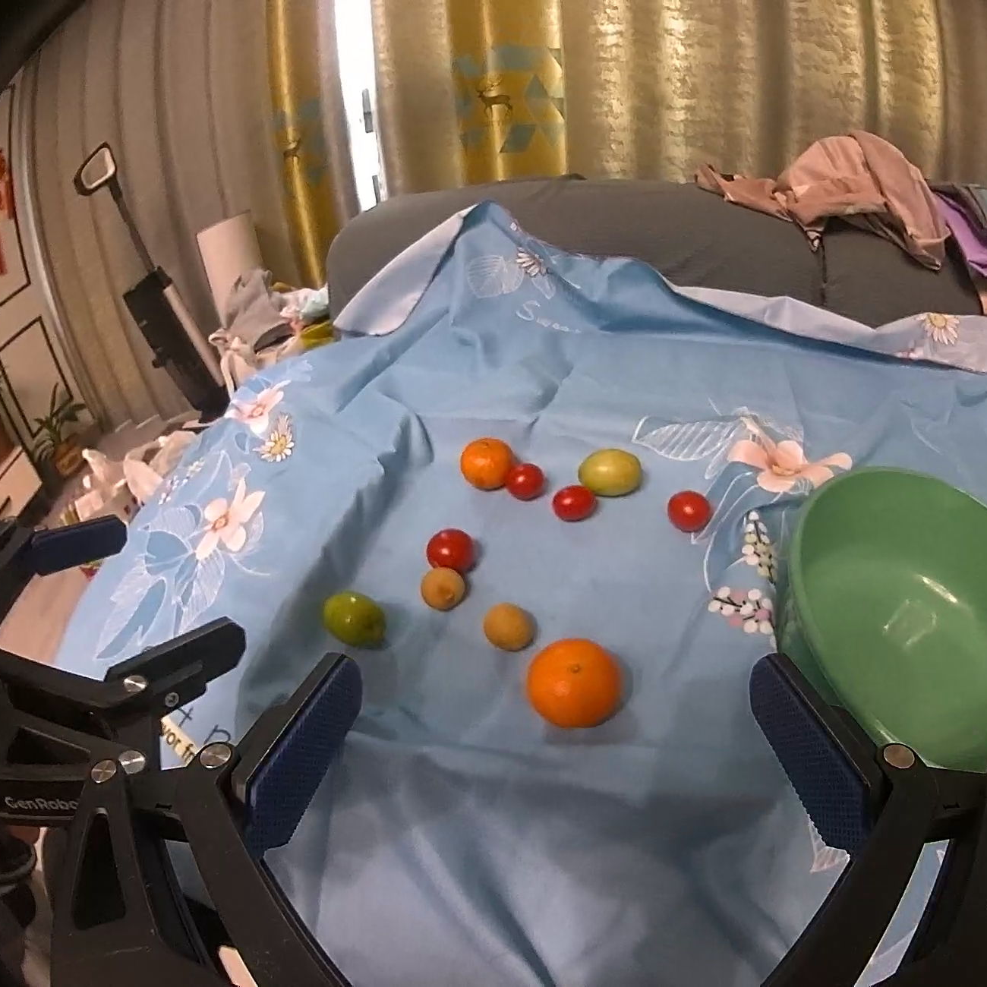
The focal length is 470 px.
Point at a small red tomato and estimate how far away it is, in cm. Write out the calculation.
Pixel: (452, 550)
Opposite edges: (428, 544), (474, 554)
Apparent size = √((474 - 428)² + (554 - 544)²) = 47 px
Physical size ≈ 3.1 cm
Depth = focal length · physical size / apparent size = 470 · 3.1 / 47 = 31.0 cm
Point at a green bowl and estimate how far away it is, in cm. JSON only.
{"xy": [924, 618], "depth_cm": 23.8}
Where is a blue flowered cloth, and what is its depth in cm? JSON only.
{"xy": [473, 841], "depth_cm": 16.7}
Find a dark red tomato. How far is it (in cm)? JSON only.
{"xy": [688, 509], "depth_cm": 30.7}
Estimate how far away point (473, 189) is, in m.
0.589
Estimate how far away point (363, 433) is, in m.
0.386
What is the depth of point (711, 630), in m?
0.236
